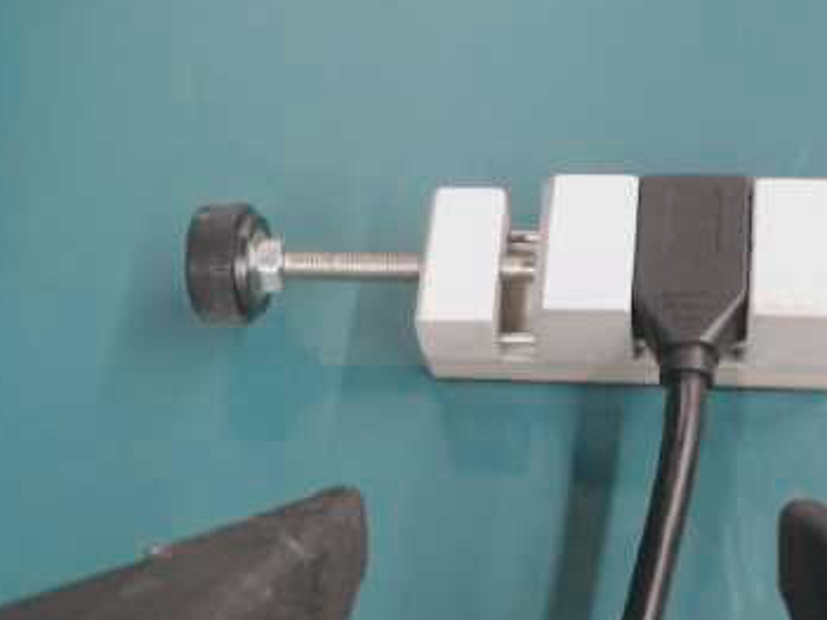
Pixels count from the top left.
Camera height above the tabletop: 21 cm
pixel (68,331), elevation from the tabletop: 0 cm
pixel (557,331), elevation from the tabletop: 2 cm
